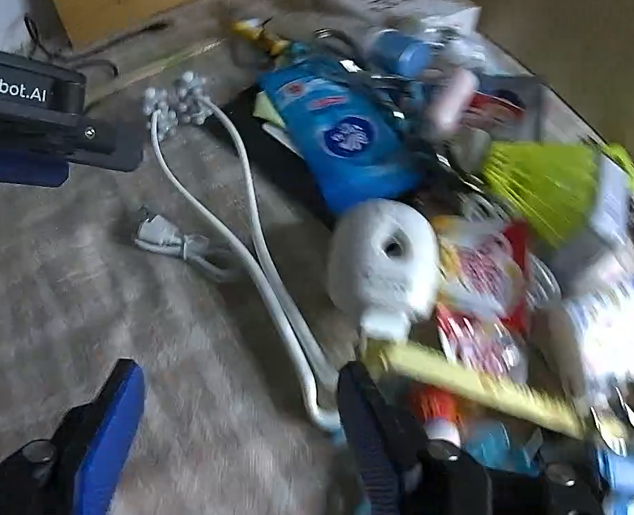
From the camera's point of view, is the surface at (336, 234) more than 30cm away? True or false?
false
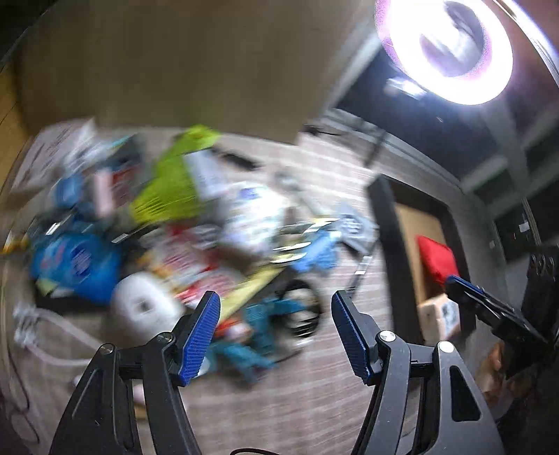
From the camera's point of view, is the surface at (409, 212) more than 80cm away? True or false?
false
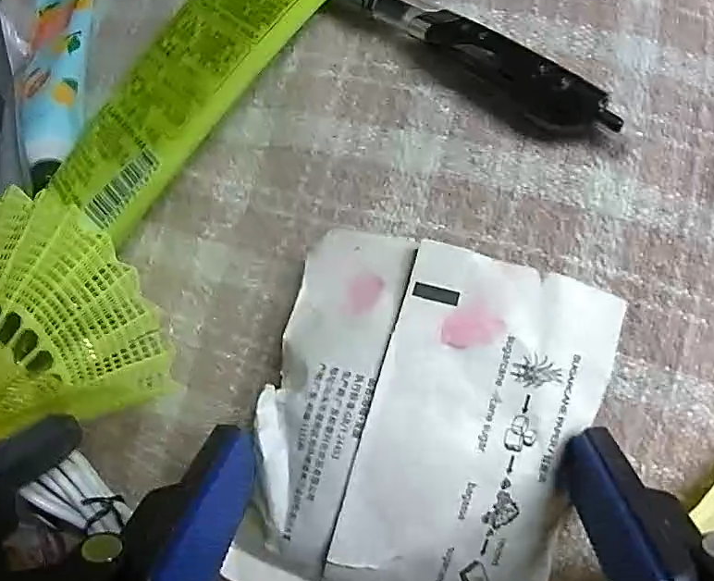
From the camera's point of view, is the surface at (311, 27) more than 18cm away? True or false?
false
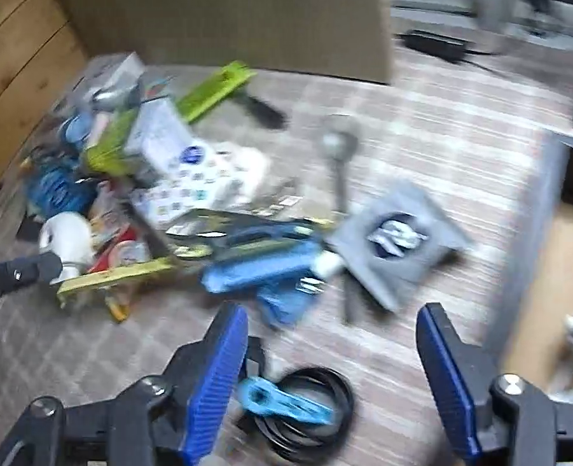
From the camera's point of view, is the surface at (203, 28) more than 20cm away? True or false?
true
